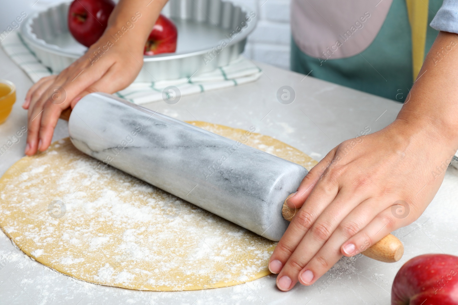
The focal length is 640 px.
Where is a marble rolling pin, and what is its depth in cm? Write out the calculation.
Pixel: (189, 161)
Edge pixels: (73, 113), (389, 248)
Span in pixels = √((389 - 73)² + (248 - 113)²) = 344 px
Actual span ≈ 34.5 cm
Distance from the camera = focal length × actual span / span in pixels = 640 × 34.5 / 344 = 64.2 cm
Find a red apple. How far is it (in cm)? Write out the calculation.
Pixel: (161, 37)
Edge pixels: (154, 54), (170, 19)
Span in pixels = √((170 - 154)² + (54 - 19)²) = 38 px
Actual span ≈ 5.7 cm
Distance from the camera = focal length × actual span / span in pixels = 640 × 5.7 / 38 = 96.0 cm
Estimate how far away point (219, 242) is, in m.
0.611
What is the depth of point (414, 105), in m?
0.591
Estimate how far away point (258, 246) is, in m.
0.610
